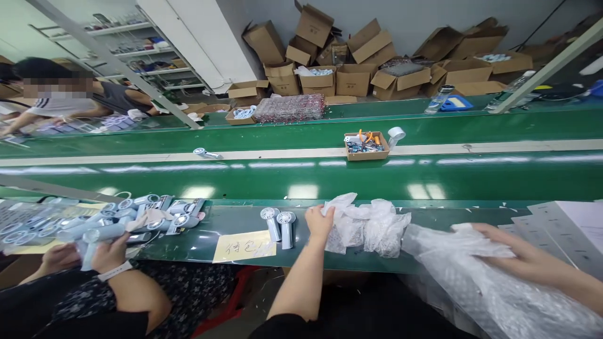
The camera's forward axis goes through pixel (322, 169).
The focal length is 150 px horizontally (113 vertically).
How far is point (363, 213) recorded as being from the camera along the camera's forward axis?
0.55m

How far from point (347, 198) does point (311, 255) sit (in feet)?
0.94

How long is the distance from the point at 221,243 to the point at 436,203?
86.1cm

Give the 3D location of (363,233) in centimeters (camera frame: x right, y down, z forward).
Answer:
(14.5, 29.7, 51.7)

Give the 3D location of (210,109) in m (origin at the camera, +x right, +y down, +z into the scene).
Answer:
(-1.415, -1.006, 1.876)

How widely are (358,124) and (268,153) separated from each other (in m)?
0.67

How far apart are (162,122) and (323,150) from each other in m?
1.69

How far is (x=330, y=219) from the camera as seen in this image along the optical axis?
16.90 inches

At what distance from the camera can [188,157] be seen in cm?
92.6

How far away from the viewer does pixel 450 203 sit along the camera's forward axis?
596 mm

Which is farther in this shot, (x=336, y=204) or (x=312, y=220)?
(x=336, y=204)

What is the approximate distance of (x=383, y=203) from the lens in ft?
1.82

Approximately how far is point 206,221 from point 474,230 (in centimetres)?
83.9

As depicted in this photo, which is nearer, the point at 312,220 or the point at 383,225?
the point at 312,220

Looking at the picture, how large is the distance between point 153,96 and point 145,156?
0.50 m

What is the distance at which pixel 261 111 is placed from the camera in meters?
1.01

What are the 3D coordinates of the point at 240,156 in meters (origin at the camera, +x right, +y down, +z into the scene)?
(-0.473, -0.097, 0.857)

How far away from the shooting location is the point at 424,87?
2264mm

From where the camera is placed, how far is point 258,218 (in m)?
0.64

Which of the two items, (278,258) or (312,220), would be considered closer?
(312,220)

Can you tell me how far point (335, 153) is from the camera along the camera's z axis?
761 millimetres
